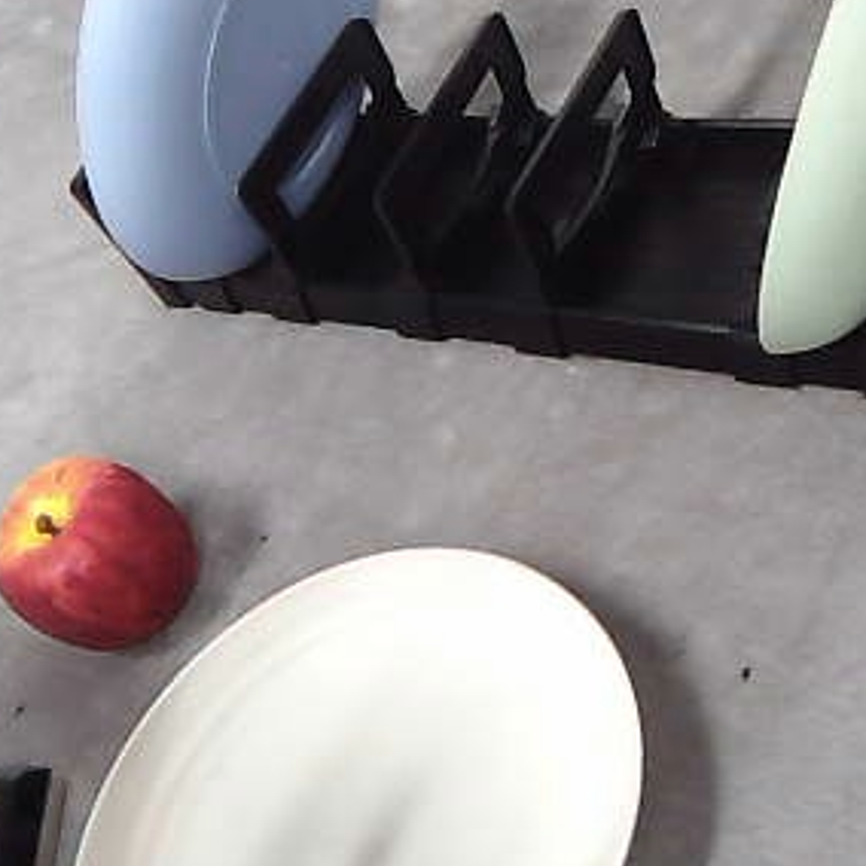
**Is the apple narrower than 3.8 centimetres or not?
[A] No [B] Yes**
A

**I need the apple at the plate seen at [358, 837]. Do I move it left or right in the picture?
[A] left [B] right**
B

**In the image, should the plate seen at [358, 837] move up or down to reach the apple?
[A] up [B] down**
A

